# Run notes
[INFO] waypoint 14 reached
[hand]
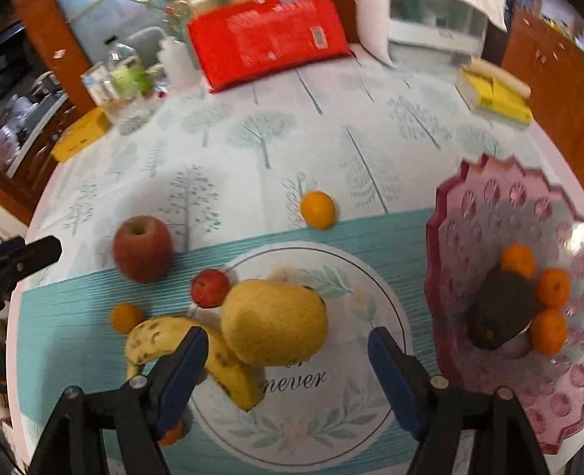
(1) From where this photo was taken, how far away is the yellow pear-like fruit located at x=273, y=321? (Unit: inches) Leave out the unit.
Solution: 5.7
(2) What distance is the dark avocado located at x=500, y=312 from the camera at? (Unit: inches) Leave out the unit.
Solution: 5.2
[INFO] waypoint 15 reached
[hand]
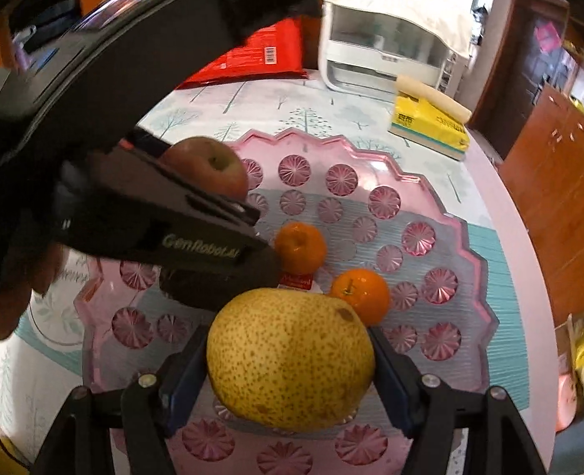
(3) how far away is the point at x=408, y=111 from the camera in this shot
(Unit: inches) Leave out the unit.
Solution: 13.2
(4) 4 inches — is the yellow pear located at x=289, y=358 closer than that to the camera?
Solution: Yes.
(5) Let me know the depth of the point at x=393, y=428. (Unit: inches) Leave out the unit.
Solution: 4.1
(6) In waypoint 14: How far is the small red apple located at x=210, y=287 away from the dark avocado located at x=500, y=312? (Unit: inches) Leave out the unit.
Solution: 9.0
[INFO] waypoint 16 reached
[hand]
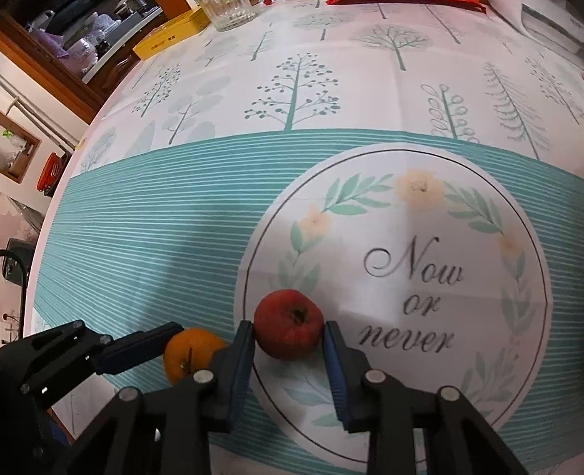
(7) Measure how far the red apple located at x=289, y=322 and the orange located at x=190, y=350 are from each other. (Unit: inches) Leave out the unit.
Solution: 2.1
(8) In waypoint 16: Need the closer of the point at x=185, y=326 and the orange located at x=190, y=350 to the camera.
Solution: orange located at x=190, y=350
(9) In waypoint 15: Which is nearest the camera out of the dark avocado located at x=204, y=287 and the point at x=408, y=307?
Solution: dark avocado located at x=204, y=287
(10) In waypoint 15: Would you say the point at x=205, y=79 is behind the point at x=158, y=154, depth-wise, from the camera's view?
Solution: Yes.
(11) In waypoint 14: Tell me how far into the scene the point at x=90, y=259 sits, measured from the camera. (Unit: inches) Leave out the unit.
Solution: 10.4
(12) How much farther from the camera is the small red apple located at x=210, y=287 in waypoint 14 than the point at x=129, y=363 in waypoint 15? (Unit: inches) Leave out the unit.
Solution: 3.4
